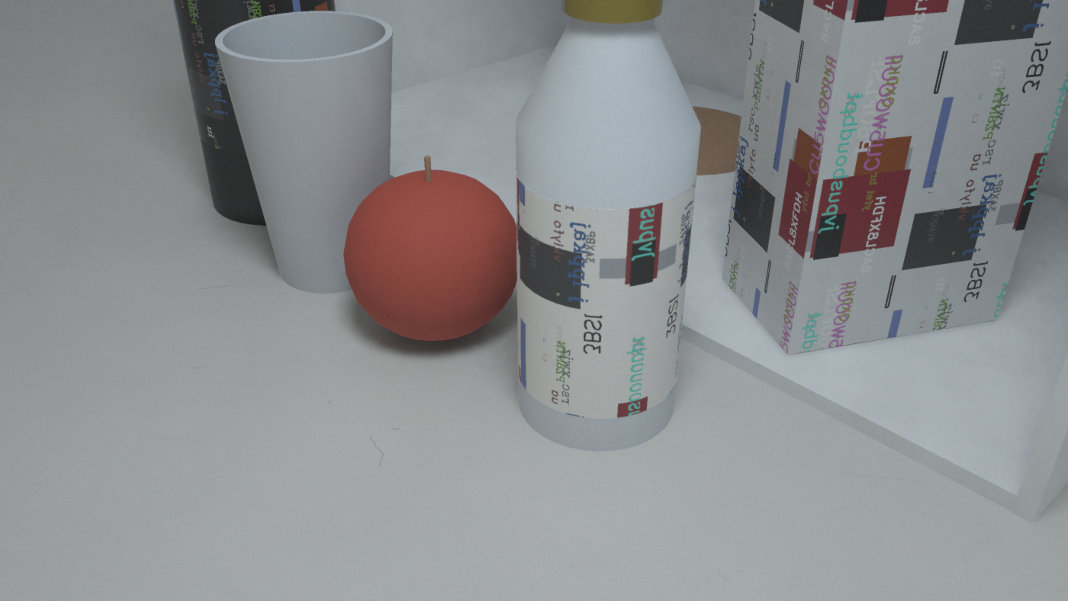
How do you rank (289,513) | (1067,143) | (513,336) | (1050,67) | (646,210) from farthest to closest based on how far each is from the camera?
1. (1067,143)
2. (513,336)
3. (1050,67)
4. (289,513)
5. (646,210)

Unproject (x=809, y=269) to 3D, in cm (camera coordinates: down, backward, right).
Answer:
(-1.2, -36.2, 10.4)

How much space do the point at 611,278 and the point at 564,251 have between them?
0.69 inches

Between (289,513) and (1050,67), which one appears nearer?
(289,513)

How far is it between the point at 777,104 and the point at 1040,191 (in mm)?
232

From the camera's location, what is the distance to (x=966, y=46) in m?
0.330

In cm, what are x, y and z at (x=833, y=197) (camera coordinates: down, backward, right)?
(-3.7, -34.8, 10.9)

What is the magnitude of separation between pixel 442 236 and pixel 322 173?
7.1 cm

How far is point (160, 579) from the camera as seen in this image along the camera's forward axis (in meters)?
0.294

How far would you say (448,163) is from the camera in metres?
0.543

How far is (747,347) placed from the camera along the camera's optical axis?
388 millimetres

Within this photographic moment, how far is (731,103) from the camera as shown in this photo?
62.5 cm

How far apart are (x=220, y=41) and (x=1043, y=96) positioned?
0.318 meters

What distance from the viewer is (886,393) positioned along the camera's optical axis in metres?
0.362

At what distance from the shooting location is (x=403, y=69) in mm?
642

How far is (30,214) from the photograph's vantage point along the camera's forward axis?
505 millimetres

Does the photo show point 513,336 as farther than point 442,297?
Yes
